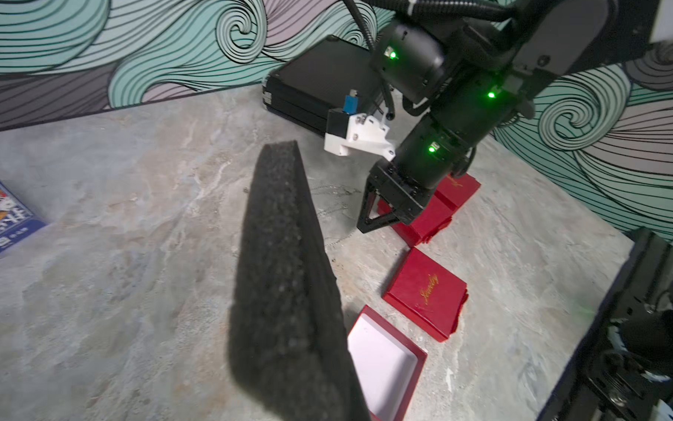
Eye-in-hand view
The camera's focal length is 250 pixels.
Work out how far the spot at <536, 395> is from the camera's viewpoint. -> Approx. 297 mm
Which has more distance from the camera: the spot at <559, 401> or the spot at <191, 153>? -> The spot at <191, 153>
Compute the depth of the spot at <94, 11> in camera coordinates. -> Approx. 380 mm
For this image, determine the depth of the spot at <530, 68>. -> Approx. 188 mm
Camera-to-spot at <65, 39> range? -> Approx. 377 mm
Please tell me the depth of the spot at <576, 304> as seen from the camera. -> Approx. 382 mm
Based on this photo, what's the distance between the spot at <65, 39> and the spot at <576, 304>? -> Approx. 864 mm
